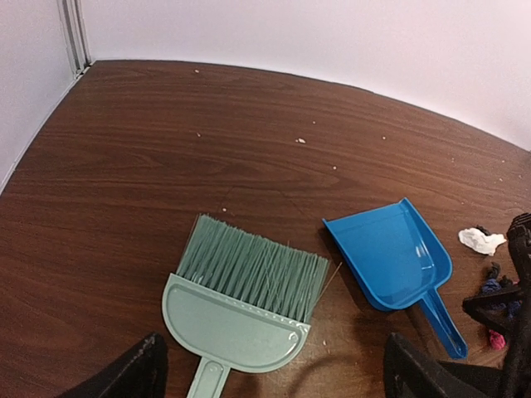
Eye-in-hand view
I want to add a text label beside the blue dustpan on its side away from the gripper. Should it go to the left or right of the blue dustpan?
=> right
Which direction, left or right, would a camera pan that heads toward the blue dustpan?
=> right
